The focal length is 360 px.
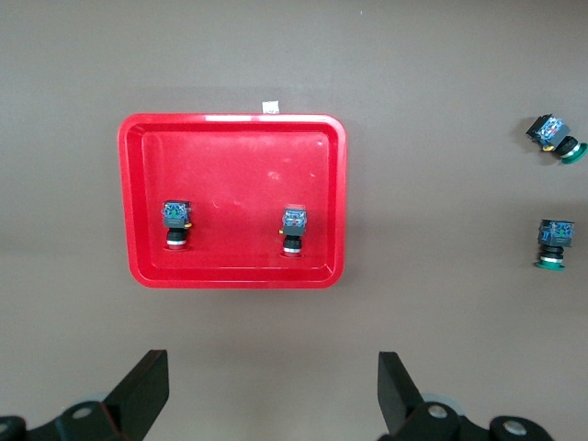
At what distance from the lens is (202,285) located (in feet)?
1.810

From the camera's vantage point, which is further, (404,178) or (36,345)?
(36,345)

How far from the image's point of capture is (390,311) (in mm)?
595

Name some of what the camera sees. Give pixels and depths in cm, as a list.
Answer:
- red tray [231, 148]: 54.0 cm

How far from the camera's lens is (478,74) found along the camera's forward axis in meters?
0.523

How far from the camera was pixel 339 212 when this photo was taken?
535 millimetres

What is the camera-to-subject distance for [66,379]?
61.3 cm

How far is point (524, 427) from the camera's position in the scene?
0.094 metres

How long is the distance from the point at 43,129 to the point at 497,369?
839mm

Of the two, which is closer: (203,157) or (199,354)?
(203,157)

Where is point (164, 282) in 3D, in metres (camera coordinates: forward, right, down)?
(0.554, -0.206, 0.090)

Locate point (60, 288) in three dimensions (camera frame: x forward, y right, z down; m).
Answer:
(0.581, -0.389, 0.106)

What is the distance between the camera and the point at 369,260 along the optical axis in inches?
22.77

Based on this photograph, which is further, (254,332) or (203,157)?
(254,332)

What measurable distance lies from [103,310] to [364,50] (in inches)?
22.89

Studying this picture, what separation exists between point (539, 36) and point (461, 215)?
0.916 ft

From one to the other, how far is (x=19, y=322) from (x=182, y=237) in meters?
0.328

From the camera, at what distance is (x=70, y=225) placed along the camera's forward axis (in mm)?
560
